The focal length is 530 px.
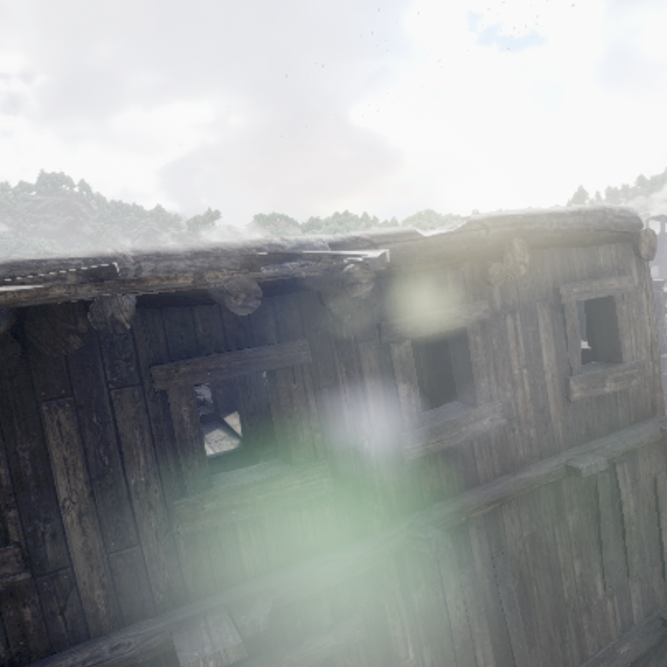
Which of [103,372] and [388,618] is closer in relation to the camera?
[103,372]

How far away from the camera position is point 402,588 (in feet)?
17.2

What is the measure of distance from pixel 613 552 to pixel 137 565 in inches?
223

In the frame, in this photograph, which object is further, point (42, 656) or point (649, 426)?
point (649, 426)

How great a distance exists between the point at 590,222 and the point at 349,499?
437 centimetres

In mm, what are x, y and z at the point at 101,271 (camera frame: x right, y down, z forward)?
(-1574, -421, 3951)

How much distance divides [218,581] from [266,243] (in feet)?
9.83

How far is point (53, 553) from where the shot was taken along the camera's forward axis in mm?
4214

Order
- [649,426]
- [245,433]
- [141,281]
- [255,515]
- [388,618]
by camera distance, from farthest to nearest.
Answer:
[245,433], [649,426], [388,618], [255,515], [141,281]

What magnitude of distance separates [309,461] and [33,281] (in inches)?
101

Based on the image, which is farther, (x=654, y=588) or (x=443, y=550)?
(x=654, y=588)

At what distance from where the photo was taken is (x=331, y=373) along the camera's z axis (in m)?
5.06

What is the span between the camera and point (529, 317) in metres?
5.90

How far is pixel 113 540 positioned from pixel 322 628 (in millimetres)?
2080

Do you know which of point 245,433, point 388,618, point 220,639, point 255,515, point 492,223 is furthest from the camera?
point 245,433

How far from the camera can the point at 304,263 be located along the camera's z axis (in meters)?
3.59

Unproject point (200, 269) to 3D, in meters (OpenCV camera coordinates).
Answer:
(-1.06, -0.52, 4.60)

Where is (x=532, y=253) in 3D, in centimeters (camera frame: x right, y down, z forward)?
(233, -93, 592)

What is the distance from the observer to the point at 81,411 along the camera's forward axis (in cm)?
432

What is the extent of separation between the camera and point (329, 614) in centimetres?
499

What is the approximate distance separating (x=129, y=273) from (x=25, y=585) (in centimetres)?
242

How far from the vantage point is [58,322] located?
13.8 ft

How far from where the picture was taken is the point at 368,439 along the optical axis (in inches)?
202
